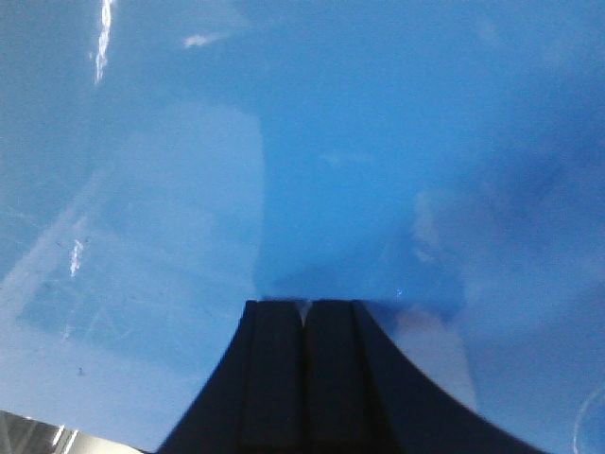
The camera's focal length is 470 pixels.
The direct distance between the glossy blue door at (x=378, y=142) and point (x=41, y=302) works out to 4 inches.
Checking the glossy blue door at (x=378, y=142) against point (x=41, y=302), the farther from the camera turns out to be point (x=41, y=302).
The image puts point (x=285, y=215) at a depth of 4 inches.
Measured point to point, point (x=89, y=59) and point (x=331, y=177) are 2 inches apart.
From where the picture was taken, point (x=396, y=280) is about 4 inches away.
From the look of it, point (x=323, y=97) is 3 inches from the camera.
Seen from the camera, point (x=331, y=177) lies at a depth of 4 inches.
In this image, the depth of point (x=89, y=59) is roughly 3 inches.
